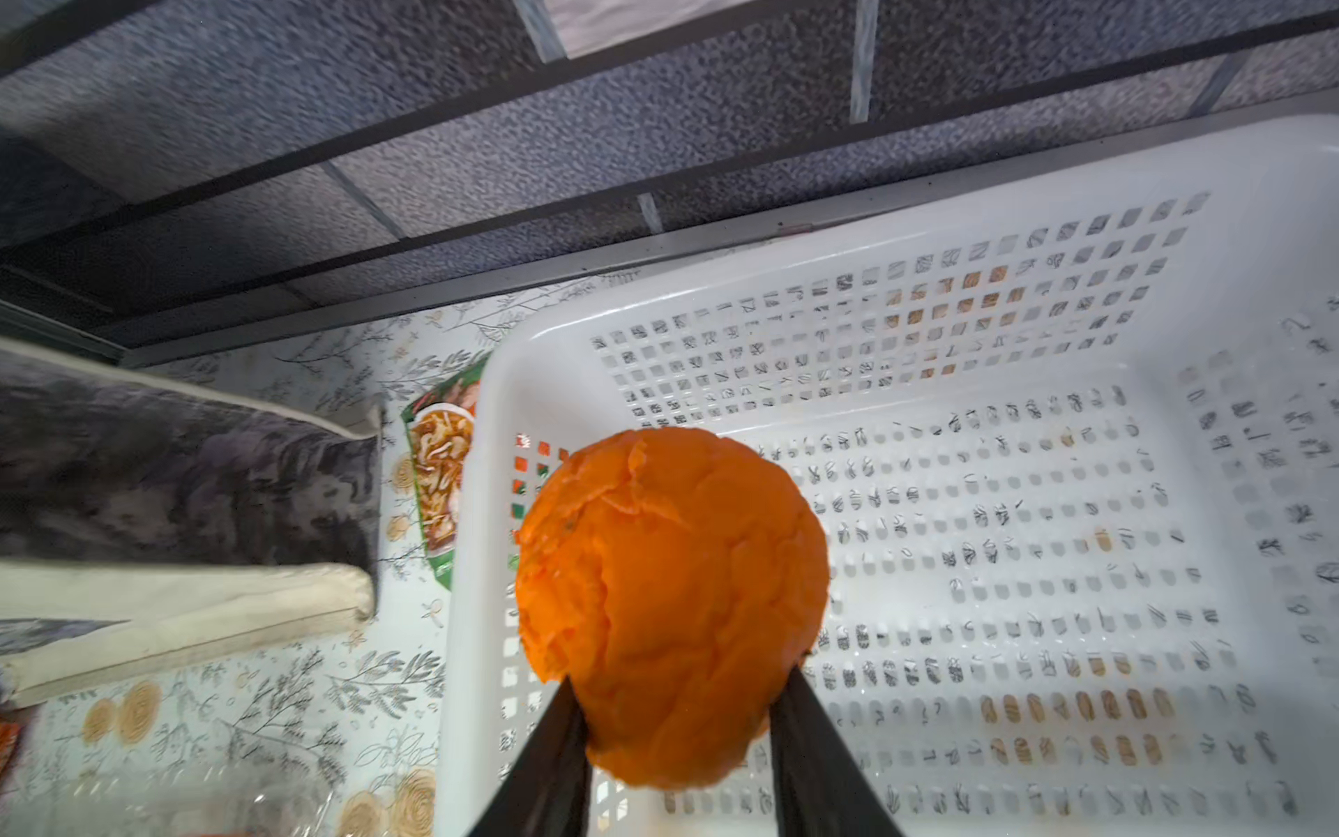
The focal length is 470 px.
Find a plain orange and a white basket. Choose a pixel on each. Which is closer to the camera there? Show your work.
Plain orange: pixel (671, 577), depth ≈ 8.1 cm
White basket: pixel (1034, 373), depth ≈ 25.2 cm
Compare the depths: 8.1 < 25.2
Closer to the camera: plain orange
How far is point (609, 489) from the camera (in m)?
0.091
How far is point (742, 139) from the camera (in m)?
0.318
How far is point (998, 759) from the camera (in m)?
0.209
